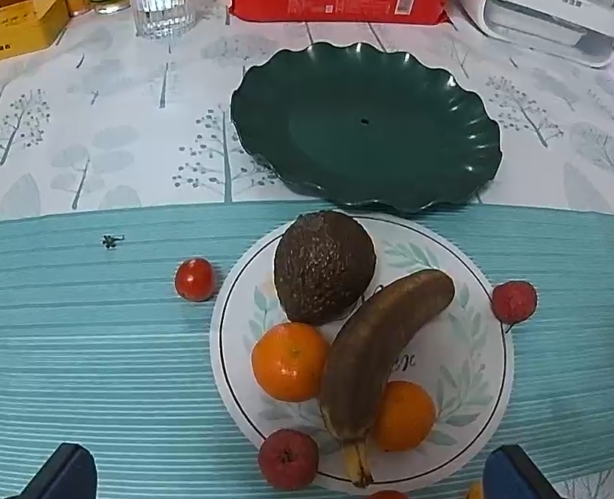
What's the camera's distance to the avocado at pixel (323, 267)? Answer: 264 millimeters
What's the camera's distance to the spot at pixel (356, 85)? Answer: 452 millimeters
What's the camera's distance to the overripe banana at pixel (380, 353)? Answer: 234 millimeters
What's the camera's distance to the white plate at pixel (483, 335)? Answer: 300 millimeters
What's the camera's distance to the spot at pixel (318, 300)? Answer: 265 millimeters
What's the camera's distance to the spot at pixel (31, 256)? Answer: 313 millimeters
How far are the overripe banana at pixel (380, 353) and the white plate at pixel (483, 335) from each other? Answer: 106 millimeters
